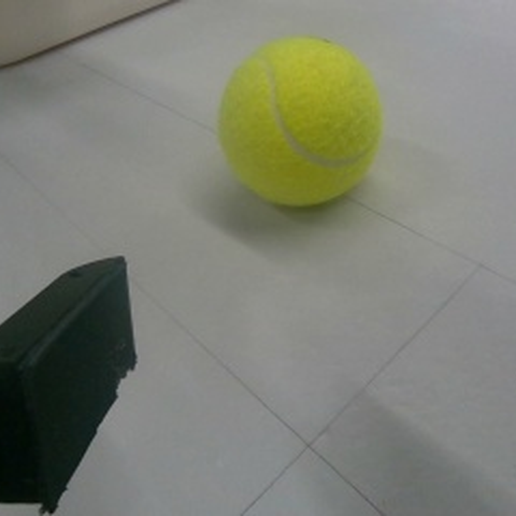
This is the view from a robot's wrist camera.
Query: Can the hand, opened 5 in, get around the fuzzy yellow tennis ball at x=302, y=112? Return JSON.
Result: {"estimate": true}
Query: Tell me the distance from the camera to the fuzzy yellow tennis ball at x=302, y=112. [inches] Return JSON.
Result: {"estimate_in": 6.4}
